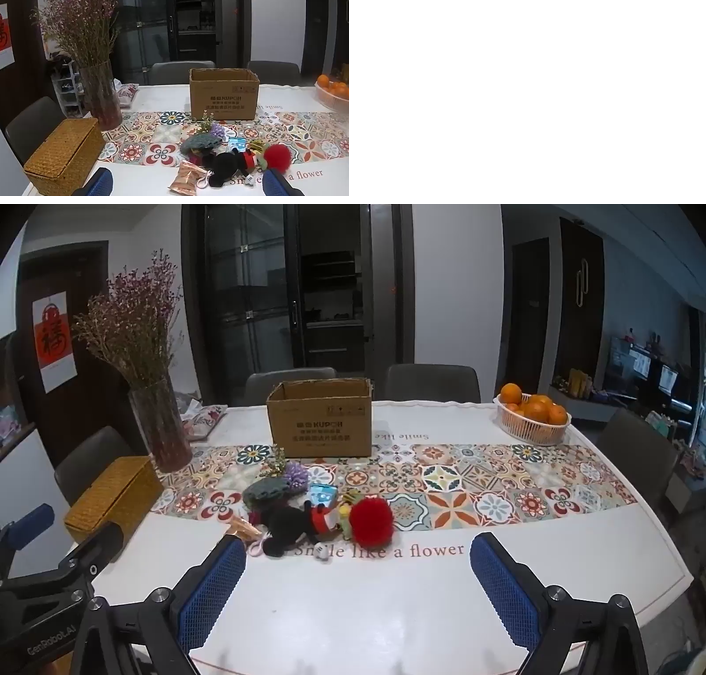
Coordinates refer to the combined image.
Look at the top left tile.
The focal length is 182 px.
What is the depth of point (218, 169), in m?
0.410
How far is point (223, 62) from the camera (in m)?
1.918
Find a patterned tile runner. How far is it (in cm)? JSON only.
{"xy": [321, 141], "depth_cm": 49.5}
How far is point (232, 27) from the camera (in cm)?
169.5
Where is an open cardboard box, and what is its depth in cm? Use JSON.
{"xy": [224, 97], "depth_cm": 59.2}
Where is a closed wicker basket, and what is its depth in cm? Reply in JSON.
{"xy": [64, 153], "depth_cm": 38.2}
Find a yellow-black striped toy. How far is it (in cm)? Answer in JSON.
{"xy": [257, 144], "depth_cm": 49.0}
